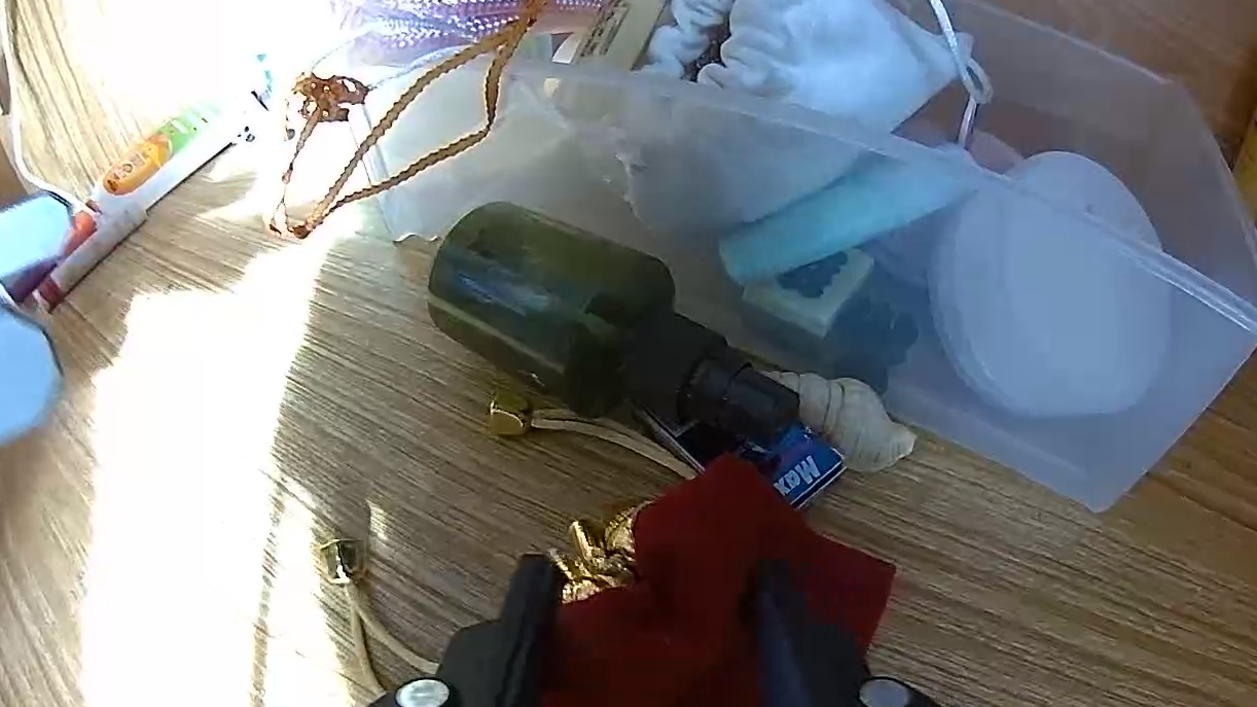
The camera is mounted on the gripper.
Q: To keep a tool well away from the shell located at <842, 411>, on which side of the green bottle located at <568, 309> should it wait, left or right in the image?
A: left
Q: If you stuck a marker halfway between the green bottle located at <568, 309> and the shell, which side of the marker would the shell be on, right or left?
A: right
